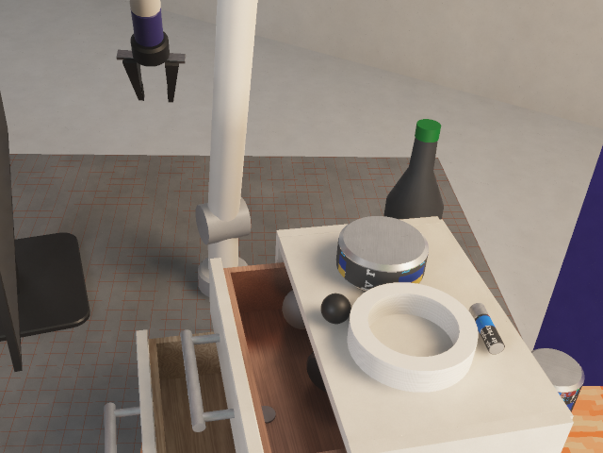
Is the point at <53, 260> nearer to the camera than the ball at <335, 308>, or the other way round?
The ball at <335, 308>.
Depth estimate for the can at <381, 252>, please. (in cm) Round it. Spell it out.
Sixty-five centimetres.
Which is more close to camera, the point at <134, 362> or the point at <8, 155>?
The point at <134, 362>.
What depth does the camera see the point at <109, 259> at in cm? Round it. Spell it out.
One hundred eleven centimetres.
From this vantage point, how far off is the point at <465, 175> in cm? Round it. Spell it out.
Two hundred fifty-eight centimetres.
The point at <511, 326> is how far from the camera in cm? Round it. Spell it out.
Sixty-four centimetres.
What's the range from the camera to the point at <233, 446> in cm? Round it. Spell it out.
Seventy-two centimetres.
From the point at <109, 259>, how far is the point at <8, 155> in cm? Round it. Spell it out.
Twenty-two centimetres.
